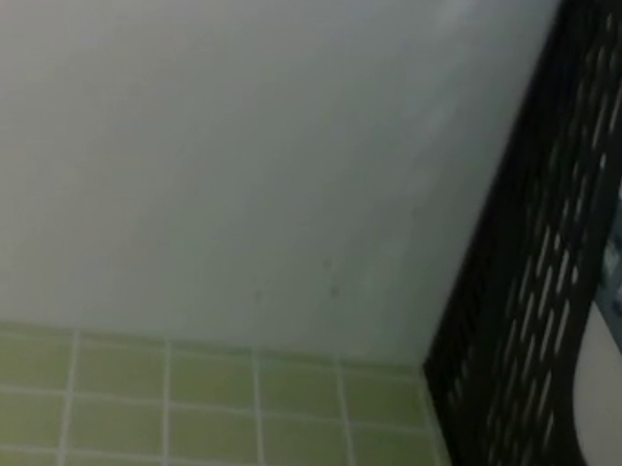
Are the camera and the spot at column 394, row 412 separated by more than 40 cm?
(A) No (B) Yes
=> (B)
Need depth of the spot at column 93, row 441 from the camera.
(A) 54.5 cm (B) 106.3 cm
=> (A)
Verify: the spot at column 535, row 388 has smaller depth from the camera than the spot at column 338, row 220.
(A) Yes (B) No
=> (A)
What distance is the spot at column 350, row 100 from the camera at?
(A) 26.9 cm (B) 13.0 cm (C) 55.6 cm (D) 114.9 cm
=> (C)
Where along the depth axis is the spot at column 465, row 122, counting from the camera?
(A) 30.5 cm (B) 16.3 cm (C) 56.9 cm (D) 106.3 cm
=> (C)
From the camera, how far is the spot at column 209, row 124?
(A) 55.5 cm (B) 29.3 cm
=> (A)
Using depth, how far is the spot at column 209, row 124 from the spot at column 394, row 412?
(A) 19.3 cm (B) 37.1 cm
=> (A)
